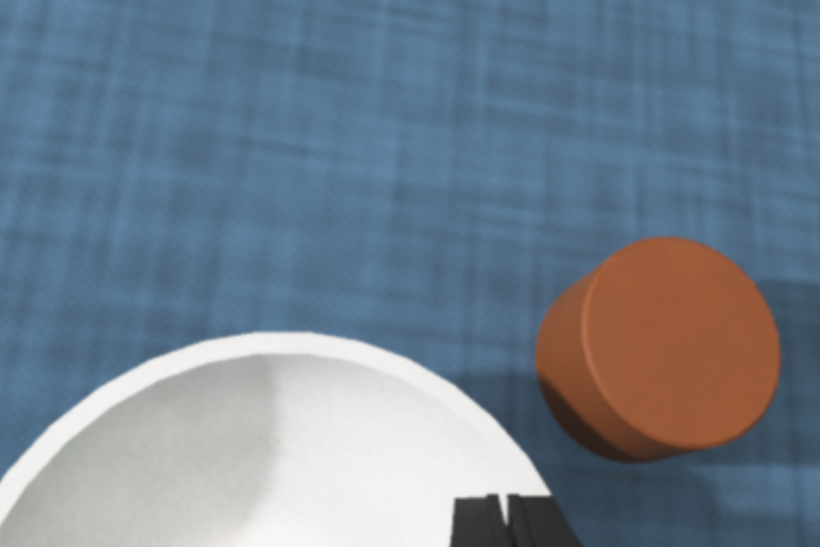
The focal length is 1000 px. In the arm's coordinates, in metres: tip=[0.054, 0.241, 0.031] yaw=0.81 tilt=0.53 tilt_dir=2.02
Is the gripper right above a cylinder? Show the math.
Cylinder: at (659, 353)
Spot straight below the gripper: (467, 522)
Offset right in the image ≈ 0.030 m
Offset up in the image ≈ 0.025 m
Image right, in the arm's axes = (cos(yaw), sin(yaw)) = (cos(0.81), sin(0.81)) = (0.689, 0.724)
Image up, in the arm's axes = (-sin(yaw), cos(yaw)) = (-0.724, 0.689)
Move = offset right × image right + offset up × image up = 0.030 × (0.689, 0.724) + 0.025 × (-0.724, 0.689) = (0.003, 0.039) m
New position = tip + move = (0.054, 0.241) + (0.003, 0.039) = (0.057, 0.280) m
Length of the move = √(0.003² + 0.039²) = 0.039 m
Lined up (within 0.02 m)? 0.039 ≥ 0.02, so no
